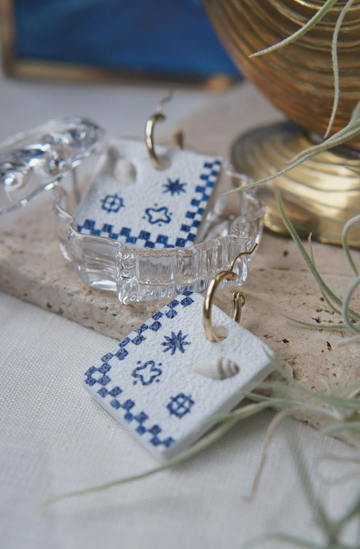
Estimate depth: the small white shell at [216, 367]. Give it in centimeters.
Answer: ~14.0 cm
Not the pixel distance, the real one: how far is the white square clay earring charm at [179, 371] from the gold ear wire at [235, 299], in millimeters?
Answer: ~19 mm
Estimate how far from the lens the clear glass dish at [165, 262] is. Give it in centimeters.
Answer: ~15.6 cm
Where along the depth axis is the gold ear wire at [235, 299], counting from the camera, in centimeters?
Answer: ~15.4 cm
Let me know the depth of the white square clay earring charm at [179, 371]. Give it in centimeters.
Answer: ~14.3 cm
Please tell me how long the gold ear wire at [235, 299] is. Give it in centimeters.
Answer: ~1.8 cm
